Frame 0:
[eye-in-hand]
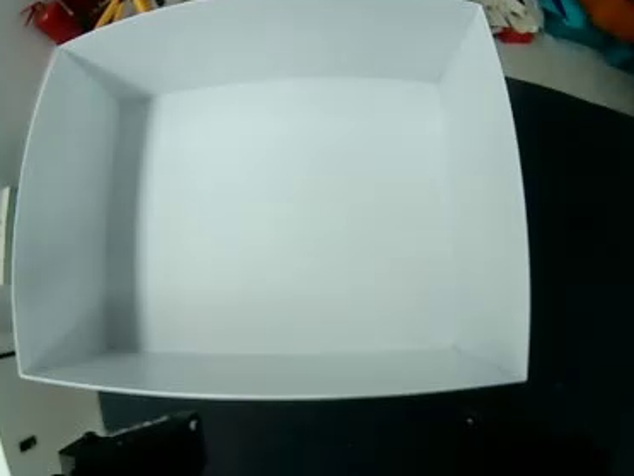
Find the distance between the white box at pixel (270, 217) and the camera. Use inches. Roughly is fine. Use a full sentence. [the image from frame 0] The camera sees the white box at pixel (270, 217) at a depth of 14 inches.
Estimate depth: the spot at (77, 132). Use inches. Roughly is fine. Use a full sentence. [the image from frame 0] The camera's distance to the spot at (77, 132) comes out to 12 inches.
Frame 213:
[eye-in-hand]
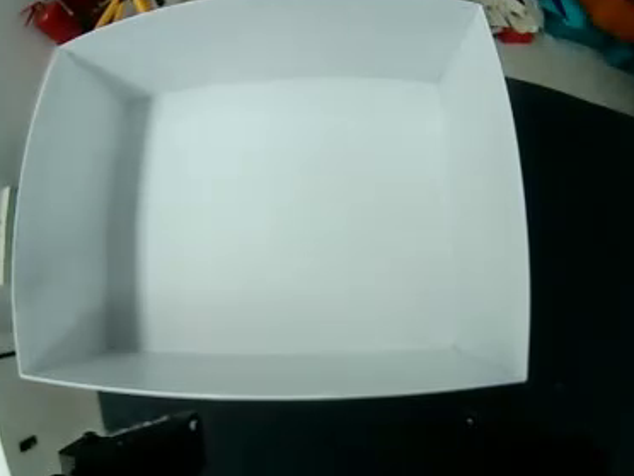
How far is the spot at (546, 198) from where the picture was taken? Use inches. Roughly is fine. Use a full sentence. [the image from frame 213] The photo places the spot at (546, 198) at a depth of 14 inches.
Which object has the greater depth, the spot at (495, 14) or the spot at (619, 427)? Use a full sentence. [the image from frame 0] Seen from the camera, of the spot at (495, 14) and the spot at (619, 427) the further one is the spot at (495, 14).
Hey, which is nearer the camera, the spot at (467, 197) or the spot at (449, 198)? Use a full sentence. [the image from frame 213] For the spot at (467, 197) versus the spot at (449, 198), closer to the camera is the spot at (467, 197).
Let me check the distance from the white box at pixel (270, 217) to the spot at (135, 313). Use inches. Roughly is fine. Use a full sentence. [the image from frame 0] Going straight from the white box at pixel (270, 217) to the spot at (135, 313) covers 7 inches.
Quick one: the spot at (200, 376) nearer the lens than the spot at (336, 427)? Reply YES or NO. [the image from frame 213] YES.
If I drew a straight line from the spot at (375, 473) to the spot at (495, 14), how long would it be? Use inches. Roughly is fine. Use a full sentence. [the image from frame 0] The spot at (375, 473) and the spot at (495, 14) are 61 inches apart.
